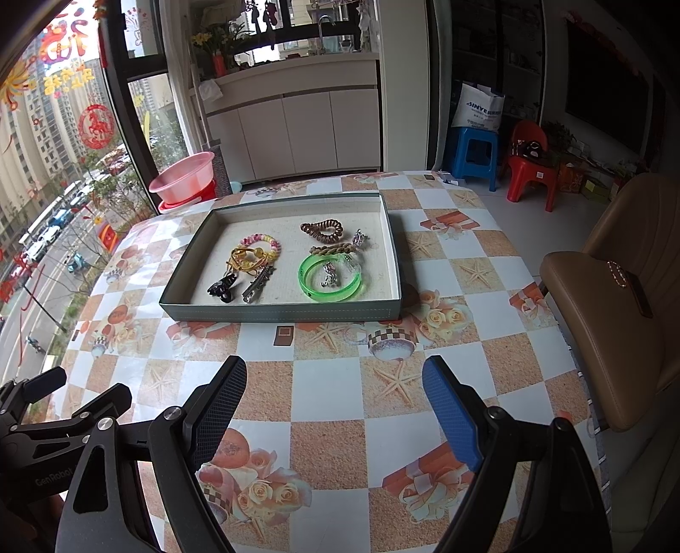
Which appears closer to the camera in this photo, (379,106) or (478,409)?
(478,409)

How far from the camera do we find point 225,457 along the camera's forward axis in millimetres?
192

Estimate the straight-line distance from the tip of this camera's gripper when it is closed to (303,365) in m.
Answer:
0.13

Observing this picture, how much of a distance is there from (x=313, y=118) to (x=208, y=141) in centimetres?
67.5

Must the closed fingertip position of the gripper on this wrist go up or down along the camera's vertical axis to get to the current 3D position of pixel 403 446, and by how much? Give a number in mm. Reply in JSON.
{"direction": "down", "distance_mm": 96}

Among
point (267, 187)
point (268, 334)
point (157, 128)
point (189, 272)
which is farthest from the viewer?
point (157, 128)

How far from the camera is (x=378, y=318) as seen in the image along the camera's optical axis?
0.27 m

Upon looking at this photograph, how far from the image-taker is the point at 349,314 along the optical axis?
0.27 m

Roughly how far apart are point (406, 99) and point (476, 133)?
496mm

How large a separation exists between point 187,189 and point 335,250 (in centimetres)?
110.6

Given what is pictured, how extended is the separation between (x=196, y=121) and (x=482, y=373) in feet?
6.20

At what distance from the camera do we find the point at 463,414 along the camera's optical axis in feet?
0.23

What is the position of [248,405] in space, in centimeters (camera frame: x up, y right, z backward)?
(-11.1, -8.1, -22.6)

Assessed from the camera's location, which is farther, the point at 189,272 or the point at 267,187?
the point at 267,187

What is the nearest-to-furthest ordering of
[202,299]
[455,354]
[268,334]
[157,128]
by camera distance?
[455,354] → [268,334] → [202,299] → [157,128]

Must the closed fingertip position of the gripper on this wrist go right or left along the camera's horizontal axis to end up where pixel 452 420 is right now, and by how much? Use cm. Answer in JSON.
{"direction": "right", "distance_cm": 4.1}

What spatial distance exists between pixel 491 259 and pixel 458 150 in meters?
1.45

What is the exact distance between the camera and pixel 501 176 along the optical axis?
5.276 feet

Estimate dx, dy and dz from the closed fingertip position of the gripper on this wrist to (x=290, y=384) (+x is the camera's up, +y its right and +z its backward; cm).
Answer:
(-5.4, -4.3, -11.0)

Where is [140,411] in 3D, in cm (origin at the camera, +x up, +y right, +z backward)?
(-14.1, -22.5, -21.9)

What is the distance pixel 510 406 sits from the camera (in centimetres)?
19.2

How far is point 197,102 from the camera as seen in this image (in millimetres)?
1140

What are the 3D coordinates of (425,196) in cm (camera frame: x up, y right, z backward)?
(16.9, 16.6, -42.9)

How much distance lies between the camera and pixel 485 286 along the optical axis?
0.29 metres

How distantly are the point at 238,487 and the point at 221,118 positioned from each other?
5.854 ft

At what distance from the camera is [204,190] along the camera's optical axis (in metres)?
1.14

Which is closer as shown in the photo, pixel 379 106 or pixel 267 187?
pixel 267 187
